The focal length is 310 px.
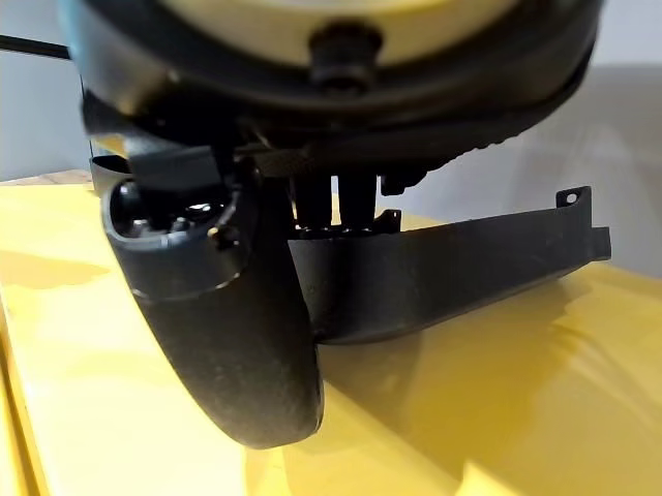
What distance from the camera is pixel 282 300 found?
0.069 m

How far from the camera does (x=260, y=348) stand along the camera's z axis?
6.9 cm

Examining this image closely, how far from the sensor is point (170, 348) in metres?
0.065

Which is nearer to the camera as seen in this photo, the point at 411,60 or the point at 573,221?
the point at 411,60

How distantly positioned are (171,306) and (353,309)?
0.167ft

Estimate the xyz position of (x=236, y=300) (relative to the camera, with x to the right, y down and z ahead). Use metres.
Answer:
(-0.019, 0.008, 0.062)

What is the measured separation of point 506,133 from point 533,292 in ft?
0.611

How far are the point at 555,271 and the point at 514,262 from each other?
4.3cm

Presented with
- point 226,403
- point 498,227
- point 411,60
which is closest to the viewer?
point 411,60

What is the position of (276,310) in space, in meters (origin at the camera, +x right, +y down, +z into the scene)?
(-0.012, 0.012, 0.068)

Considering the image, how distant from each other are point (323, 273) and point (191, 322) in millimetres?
40

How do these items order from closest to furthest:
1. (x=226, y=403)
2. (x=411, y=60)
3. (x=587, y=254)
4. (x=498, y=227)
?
(x=411, y=60)
(x=226, y=403)
(x=498, y=227)
(x=587, y=254)

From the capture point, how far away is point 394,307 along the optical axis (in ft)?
0.315

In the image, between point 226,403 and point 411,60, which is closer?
point 411,60

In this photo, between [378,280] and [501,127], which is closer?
[501,127]

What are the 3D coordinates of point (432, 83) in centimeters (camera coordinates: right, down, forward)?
(1.6, -2.8, 5.0)

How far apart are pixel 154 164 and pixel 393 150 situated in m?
0.046

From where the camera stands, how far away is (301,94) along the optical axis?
1.99 inches

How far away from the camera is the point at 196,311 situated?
0.201 feet

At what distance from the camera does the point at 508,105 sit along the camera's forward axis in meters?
0.057

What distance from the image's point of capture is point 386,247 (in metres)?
0.094

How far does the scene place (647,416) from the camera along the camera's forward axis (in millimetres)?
152

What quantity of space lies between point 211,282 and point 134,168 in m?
0.025
